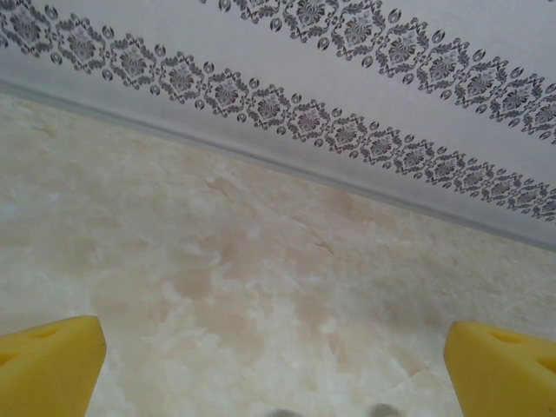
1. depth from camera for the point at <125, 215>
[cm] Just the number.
37.1
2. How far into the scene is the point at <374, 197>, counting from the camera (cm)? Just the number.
55.3
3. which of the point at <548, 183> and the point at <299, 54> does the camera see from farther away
point at <548, 183>
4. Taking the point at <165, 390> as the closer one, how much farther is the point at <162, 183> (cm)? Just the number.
13.0
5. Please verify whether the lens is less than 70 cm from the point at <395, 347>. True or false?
True
